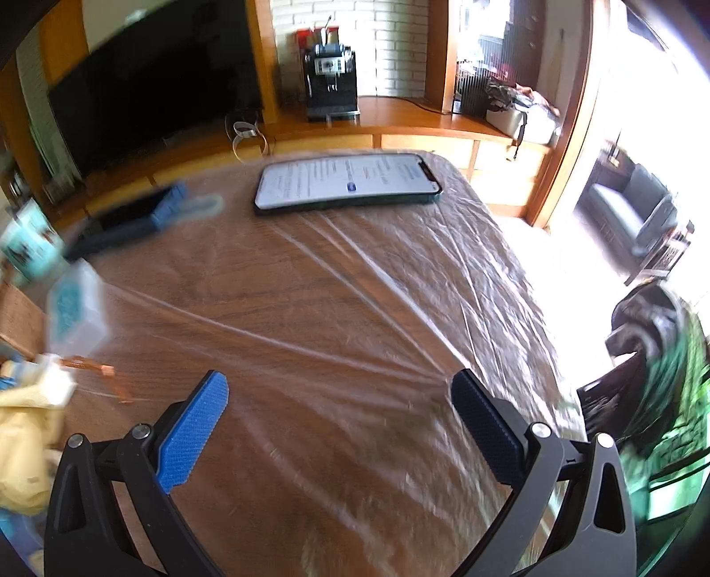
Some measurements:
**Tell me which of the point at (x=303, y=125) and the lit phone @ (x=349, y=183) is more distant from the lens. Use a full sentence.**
In this photo, of the point at (x=303, y=125) and the lit phone @ (x=349, y=183), the more distant one is the point at (x=303, y=125).

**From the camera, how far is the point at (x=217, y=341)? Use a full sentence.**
The camera sees the point at (x=217, y=341) at a depth of 5.4 inches.

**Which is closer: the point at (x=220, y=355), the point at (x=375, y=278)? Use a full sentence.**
Between the point at (x=220, y=355) and the point at (x=375, y=278), the one that comes first in depth is the point at (x=220, y=355).

